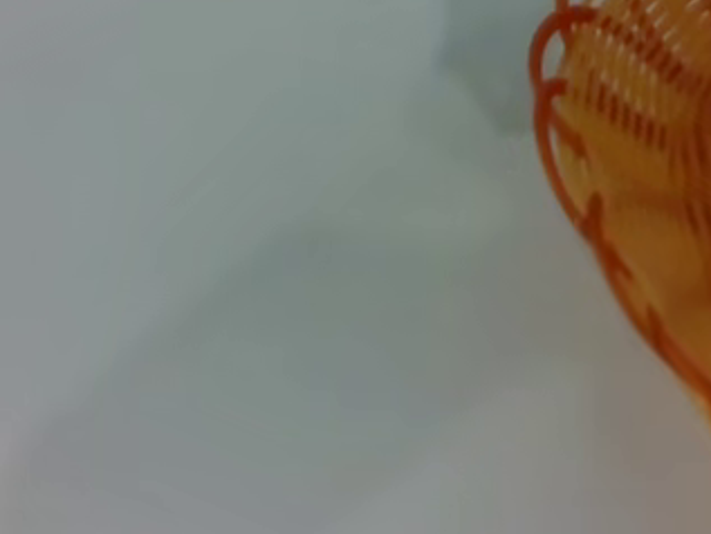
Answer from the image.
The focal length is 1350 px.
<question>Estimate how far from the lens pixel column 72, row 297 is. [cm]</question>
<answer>I'd say 37.4 centimeters.</answer>
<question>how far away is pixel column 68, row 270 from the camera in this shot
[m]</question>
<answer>Maybe 0.381 meters.</answer>
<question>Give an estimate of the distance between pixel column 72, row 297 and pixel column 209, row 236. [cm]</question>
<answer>Approximately 4.0 centimeters.</answer>
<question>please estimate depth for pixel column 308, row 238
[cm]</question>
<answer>36.6 centimeters from the camera.</answer>
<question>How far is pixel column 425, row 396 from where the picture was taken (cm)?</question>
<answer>32.4 centimeters or so.</answer>
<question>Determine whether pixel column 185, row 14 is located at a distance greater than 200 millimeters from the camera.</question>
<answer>Yep.</answer>
